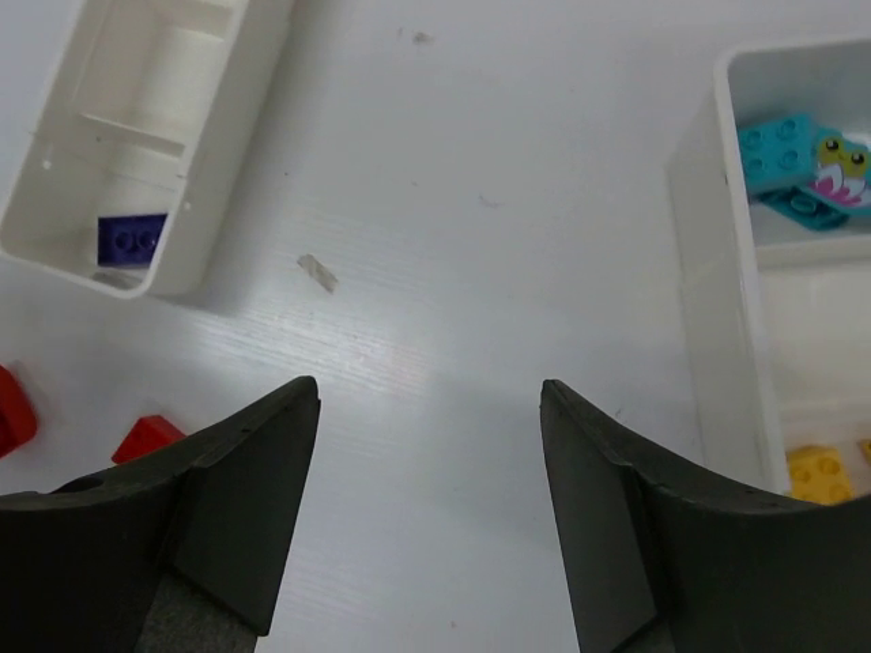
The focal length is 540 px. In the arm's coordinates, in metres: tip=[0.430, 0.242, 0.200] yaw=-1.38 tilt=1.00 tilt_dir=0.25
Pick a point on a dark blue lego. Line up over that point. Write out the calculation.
Dark blue lego: at (132, 240)
Spot straight below the gripper: (465, 391)
Gap right in the image ≈ -0.207 m
Gap up in the image ≈ 0.092 m
Image right, in the arm's axes = (cos(yaw), sin(yaw)) = (cos(-1.38), sin(-1.38)) = (0.190, -0.982)
Image up, in the arm's axes = (-sin(yaw), cos(yaw)) = (0.982, 0.190)
Move = gap right × image right + gap up × image up = -0.207 × (0.190, -0.982) + 0.092 × (0.982, 0.190) = (0.051, 0.221) m
New position = tip + move = (0.430, 0.242) + (0.051, 0.221) = (0.481, 0.463) m
Length of the move = √(0.051² + 0.221²) = 0.227 m
Lined up before the move (within 0.02 m)? 0.227 ≥ 0.02, so no
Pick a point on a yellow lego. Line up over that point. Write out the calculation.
Yellow lego: at (817, 474)
Spot straight below the gripper: (465, 391)
Gap right in the image ≈ 0.193 m
Gap up in the image ≈ -0.043 m
Image right, in the arm's axes = (cos(yaw), sin(yaw)) = (cos(-1.38), sin(-1.38)) = (0.190, -0.982)
Image up, in the arm's axes = (-sin(yaw), cos(yaw)) = (0.982, 0.190)
Move = gap right × image right + gap up × image up = 0.193 × (0.190, -0.982) + (-0.043) × (0.982, 0.190) = (-0.006, -0.198) m
New position = tip + move = (0.430, 0.242) + (-0.006, -0.198) = (0.424, 0.044) m
Length of the move = √((-0.006)² + (-0.198)²) = 0.198 m
Lined up before the move (within 0.02 m)? 0.198 ≥ 0.02, so no
